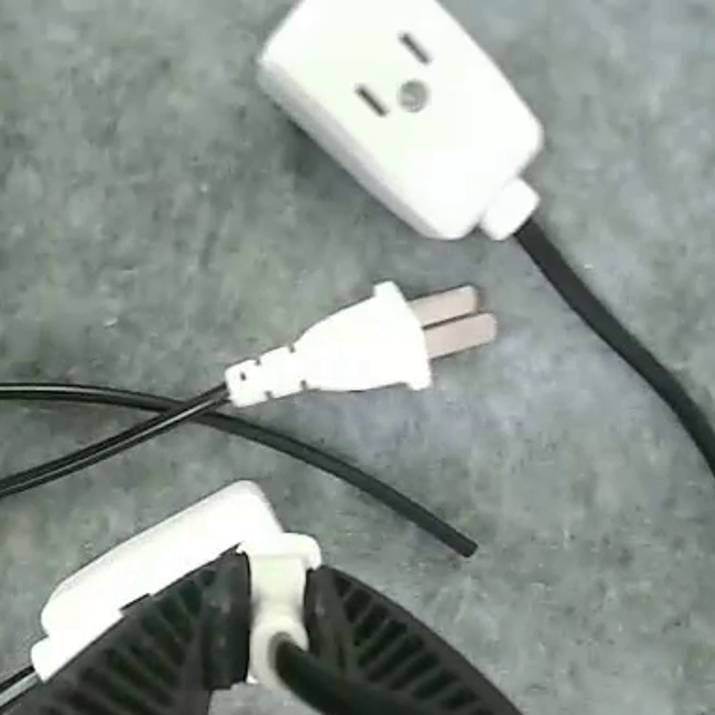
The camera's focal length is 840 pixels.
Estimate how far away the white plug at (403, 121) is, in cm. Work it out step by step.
Real size: about 3.1 cm
Endpoints: (353, 175), (475, 46)
Size in the image = sqrt((475 - 353)^2 + (175 - 46)^2) = 178 px
Depth = focal length * real size / size in the image = 840 * 3.1 / 178 = 14.6 cm
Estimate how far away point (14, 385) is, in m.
0.172
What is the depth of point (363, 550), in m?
0.187
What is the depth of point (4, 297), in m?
0.172
